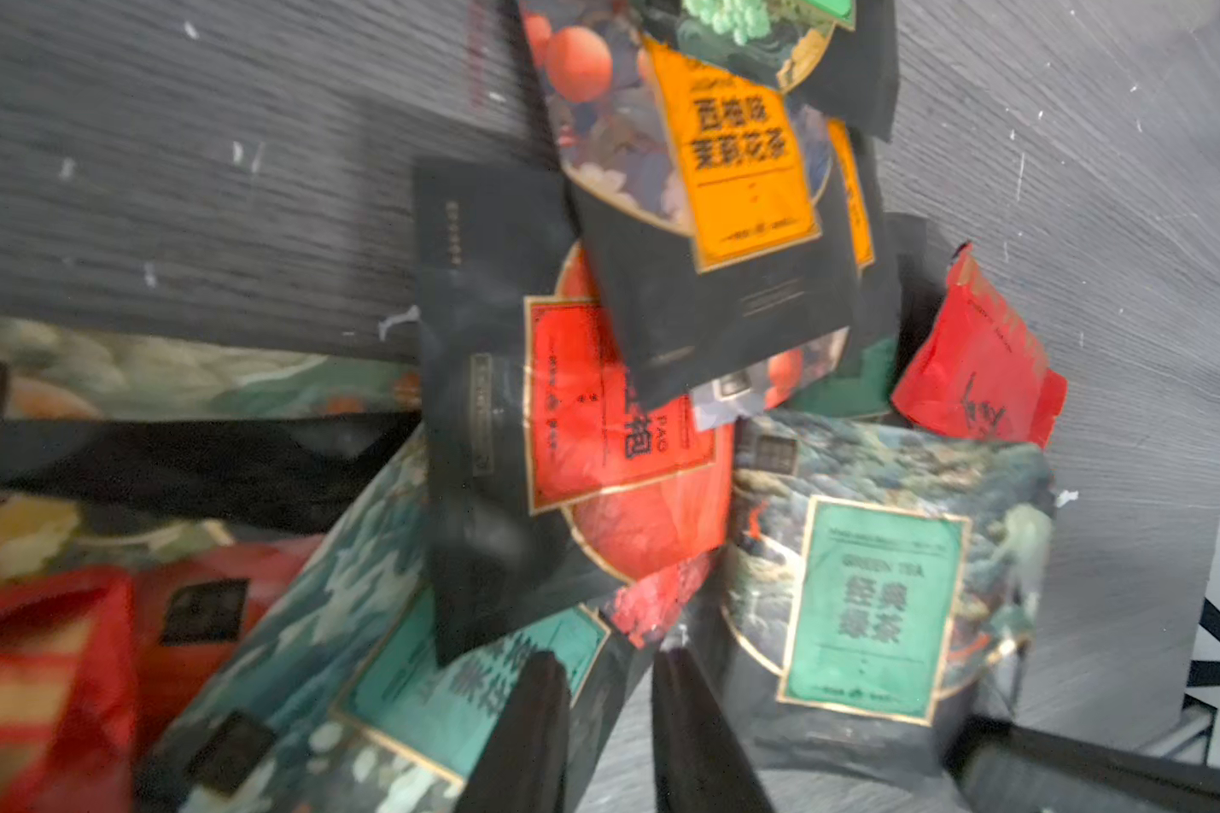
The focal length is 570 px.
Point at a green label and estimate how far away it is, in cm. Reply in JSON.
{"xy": [884, 559], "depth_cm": 12.9}
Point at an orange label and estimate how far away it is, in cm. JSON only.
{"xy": [731, 132], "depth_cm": 11.7}
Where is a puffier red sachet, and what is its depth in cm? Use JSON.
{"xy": [981, 388], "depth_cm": 19.6}
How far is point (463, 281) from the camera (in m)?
0.094
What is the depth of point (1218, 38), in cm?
30.9
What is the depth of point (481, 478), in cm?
9.8
